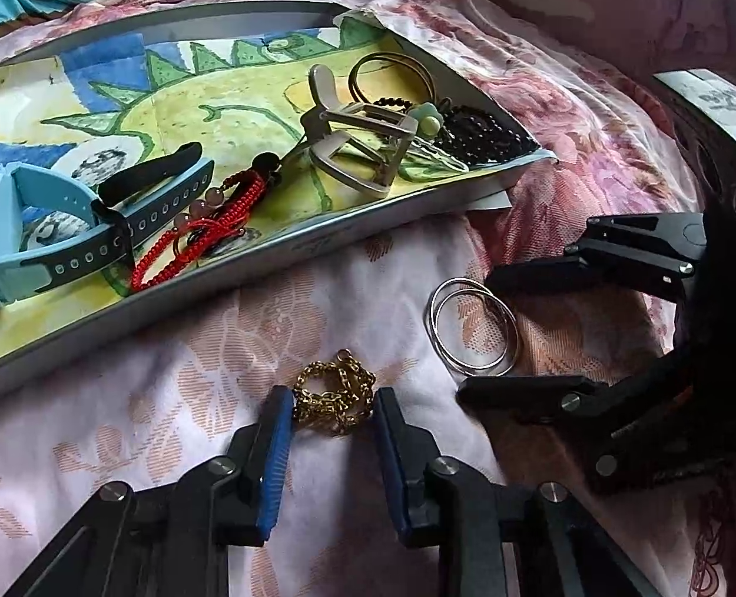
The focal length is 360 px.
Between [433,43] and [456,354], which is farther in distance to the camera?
[433,43]

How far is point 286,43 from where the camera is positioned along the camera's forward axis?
22.8 centimetres

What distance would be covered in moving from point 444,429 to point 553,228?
128mm

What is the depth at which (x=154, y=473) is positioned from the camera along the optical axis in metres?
0.075

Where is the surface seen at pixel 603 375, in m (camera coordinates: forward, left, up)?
(0.127, -0.100, -0.031)

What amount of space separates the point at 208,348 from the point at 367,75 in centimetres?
22.4

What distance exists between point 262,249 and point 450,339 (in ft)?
0.289

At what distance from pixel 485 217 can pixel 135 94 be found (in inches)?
8.84

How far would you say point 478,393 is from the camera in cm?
13.0

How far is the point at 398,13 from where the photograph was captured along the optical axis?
1.739 feet

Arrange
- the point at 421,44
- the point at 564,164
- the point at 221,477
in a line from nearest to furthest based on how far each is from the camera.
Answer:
the point at 221,477
the point at 564,164
the point at 421,44

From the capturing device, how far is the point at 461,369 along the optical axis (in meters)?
0.143

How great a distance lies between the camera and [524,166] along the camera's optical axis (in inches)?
6.47

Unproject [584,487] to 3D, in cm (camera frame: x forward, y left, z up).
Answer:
(10.1, -8.0, -6.7)

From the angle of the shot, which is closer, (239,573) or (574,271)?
(239,573)

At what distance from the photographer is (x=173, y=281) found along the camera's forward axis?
0.086 metres

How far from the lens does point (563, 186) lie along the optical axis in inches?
7.40

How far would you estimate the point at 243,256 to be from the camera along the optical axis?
0.097 metres

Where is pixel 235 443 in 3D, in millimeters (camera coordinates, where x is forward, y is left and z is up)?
(84, 34, -38)

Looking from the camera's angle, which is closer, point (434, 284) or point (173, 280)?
point (173, 280)

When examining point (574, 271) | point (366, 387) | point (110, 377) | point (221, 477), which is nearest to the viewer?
point (221, 477)

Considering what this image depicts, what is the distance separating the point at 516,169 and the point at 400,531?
16.6cm

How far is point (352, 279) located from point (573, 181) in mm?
157
